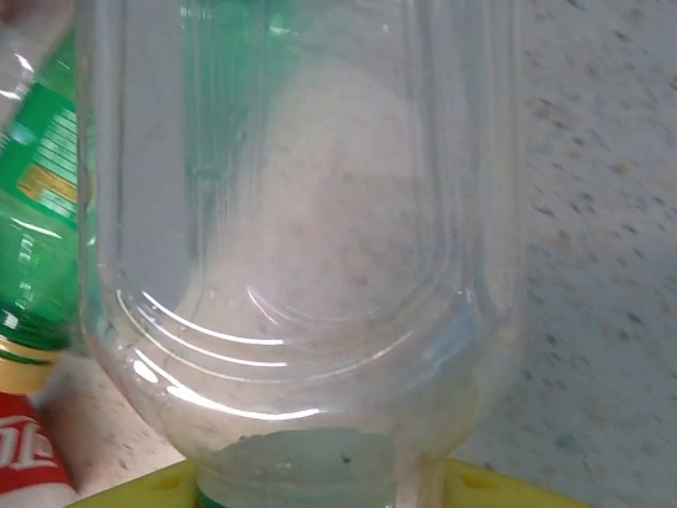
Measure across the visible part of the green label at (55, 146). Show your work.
Actual size ≈ 2.9 cm
Opposite edges: (28, 202), (74, 110)
Size in pixels = sqrt((74 - 28)^2 + (202 - 110)^2) = 103 px
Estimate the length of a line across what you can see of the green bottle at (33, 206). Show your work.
Actual size ≈ 10.8 cm
Opposite edges: (9, 393), (53, 54)
Size in pixels = sqrt((53 - 9)^2 + (393 - 54)^2) = 342 px
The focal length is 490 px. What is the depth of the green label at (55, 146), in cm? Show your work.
Distance = focal length * actual size / size in pixels = 490 * 2.9 / 103 = 13.8 cm
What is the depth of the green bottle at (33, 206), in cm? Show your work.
Distance = focal length * actual size / size in pixels = 490 * 10.8 / 342 = 15.5 cm
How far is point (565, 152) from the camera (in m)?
0.14
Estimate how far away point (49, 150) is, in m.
0.13
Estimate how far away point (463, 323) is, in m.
0.15
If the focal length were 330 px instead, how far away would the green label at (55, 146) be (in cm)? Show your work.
Distance = focal length * actual size / size in pixels = 330 * 2.9 / 103 = 9.3 cm
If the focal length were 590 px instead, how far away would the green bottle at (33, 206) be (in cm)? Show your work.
Distance = focal length * actual size / size in pixels = 590 * 10.8 / 342 = 18.6 cm
